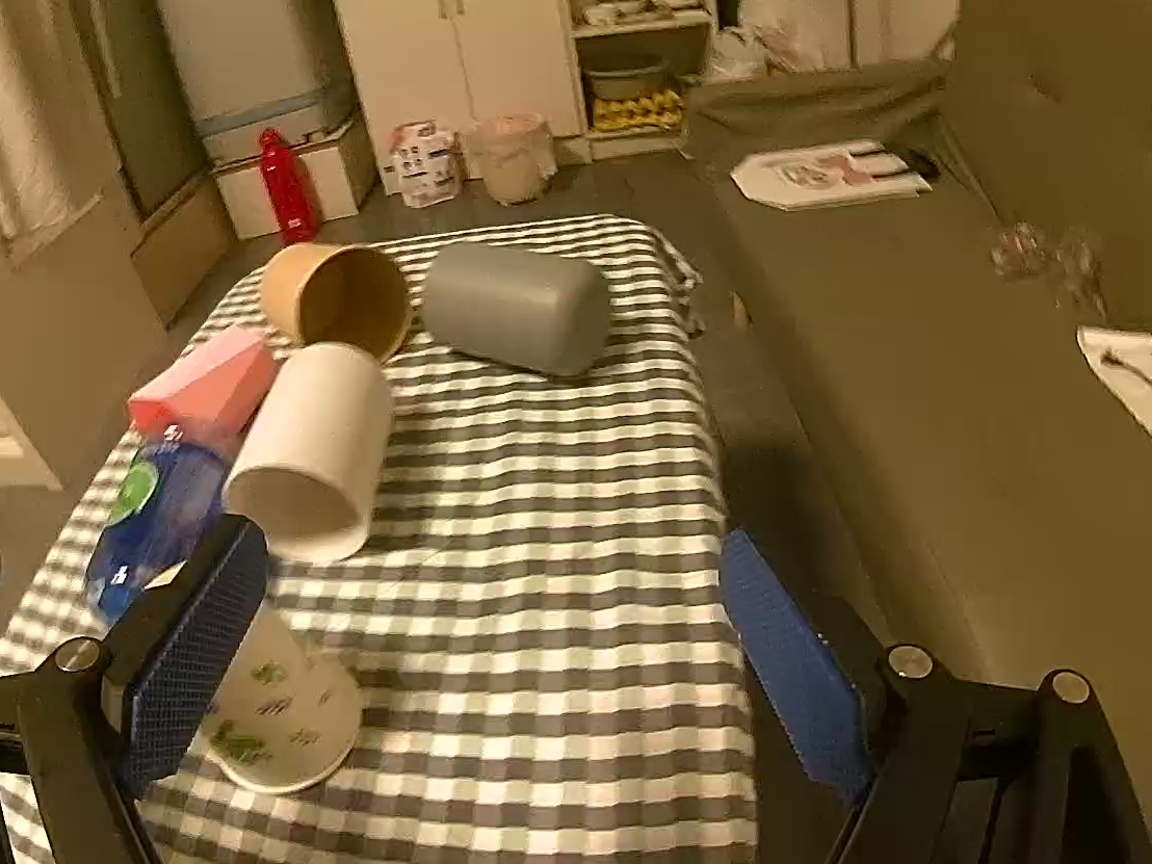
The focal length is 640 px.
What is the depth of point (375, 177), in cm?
225.6
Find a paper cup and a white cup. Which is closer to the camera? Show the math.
Paper cup: at (308, 465), depth ≈ 26.9 cm
White cup: at (285, 717), depth ≈ 19.1 cm
Depths: 19.1 < 26.9
Closer: white cup
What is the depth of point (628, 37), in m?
1.991
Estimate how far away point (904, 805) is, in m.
0.044
